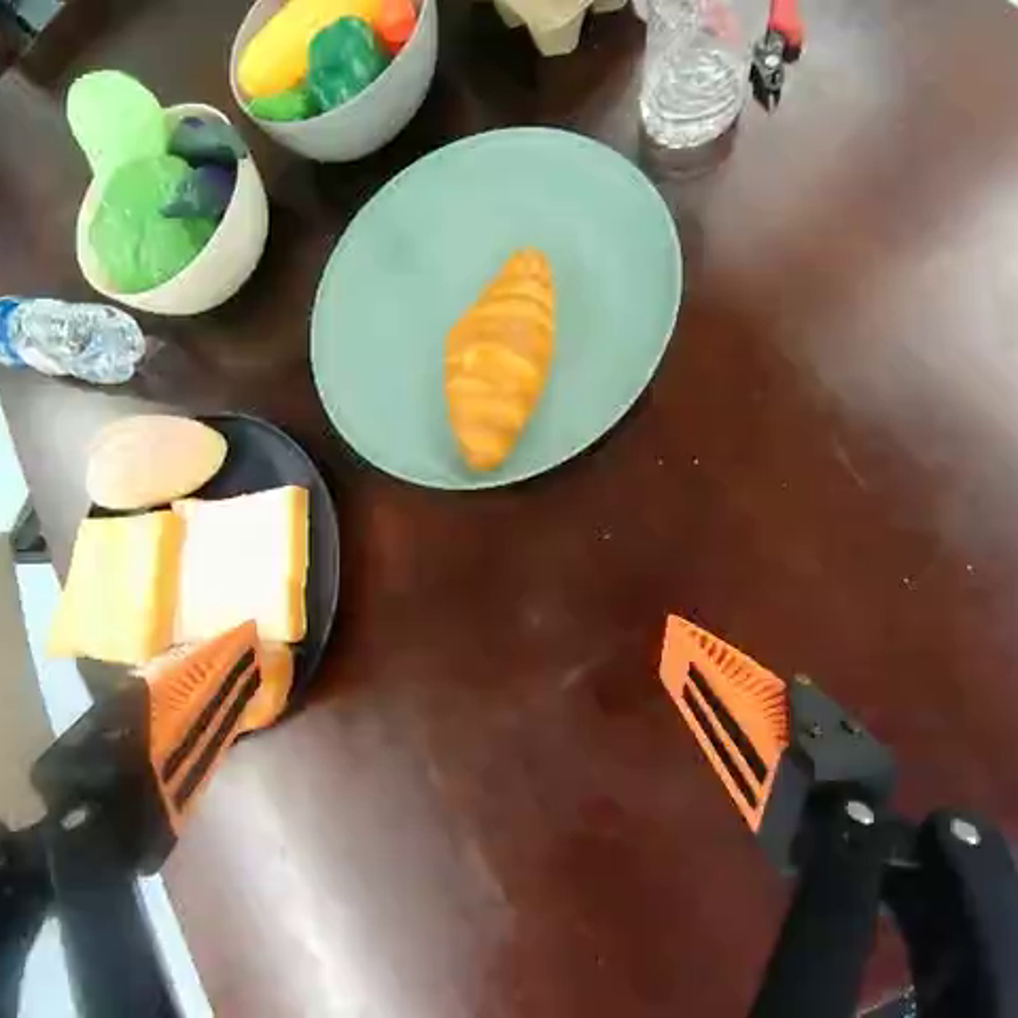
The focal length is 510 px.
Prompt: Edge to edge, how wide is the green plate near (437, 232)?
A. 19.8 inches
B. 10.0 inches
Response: B. 10.0 inches

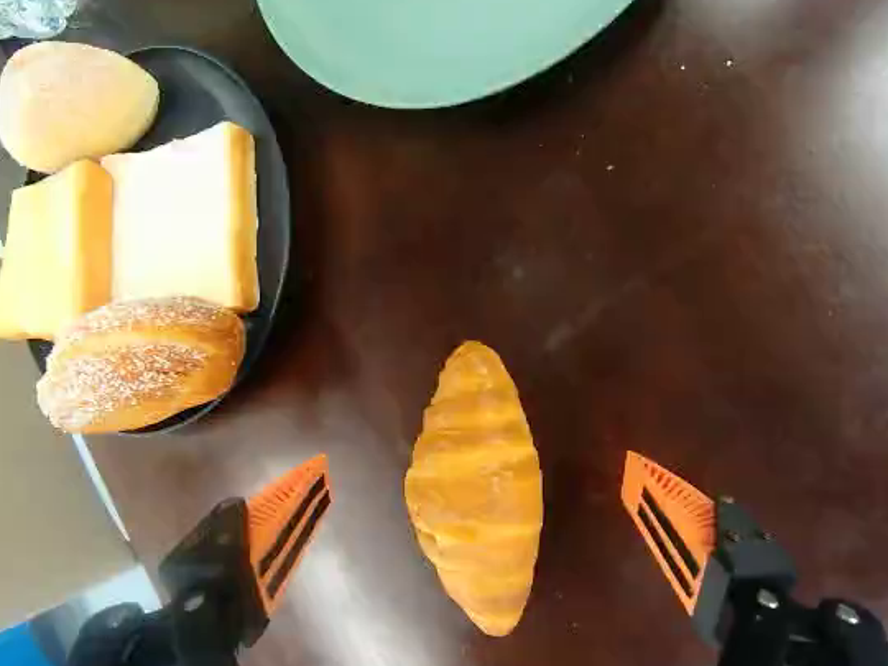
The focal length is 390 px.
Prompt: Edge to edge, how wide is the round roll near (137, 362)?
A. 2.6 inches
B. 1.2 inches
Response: A. 2.6 inches

